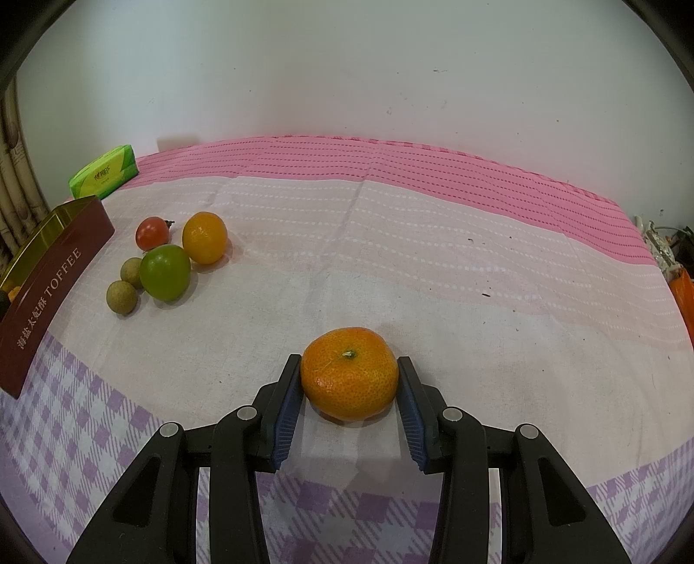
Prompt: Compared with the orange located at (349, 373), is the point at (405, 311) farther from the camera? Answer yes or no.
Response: Yes

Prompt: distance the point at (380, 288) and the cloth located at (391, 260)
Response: Somewhere around 2.6 cm.

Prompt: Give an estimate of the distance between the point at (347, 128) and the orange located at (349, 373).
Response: Looks like 36.7 cm.

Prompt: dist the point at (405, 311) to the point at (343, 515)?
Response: About 11.2 cm apart.

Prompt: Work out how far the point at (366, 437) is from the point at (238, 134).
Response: Approximately 46.5 cm.

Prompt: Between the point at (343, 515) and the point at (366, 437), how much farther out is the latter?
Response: The point at (366, 437) is farther by 2.4 cm.

